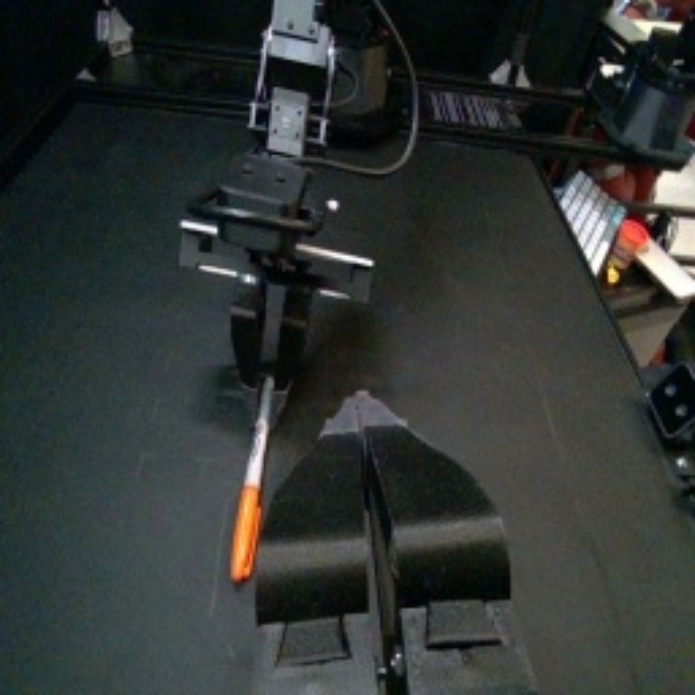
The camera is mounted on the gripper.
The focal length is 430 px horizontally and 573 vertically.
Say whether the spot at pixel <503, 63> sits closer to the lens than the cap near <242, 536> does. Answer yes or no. no
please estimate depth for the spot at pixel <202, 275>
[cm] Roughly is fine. 45 cm
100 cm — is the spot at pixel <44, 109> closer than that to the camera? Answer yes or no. yes
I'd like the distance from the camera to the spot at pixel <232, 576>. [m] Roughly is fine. 0.29 m
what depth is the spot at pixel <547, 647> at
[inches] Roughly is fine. 11 in
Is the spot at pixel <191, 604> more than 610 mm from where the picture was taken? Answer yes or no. no
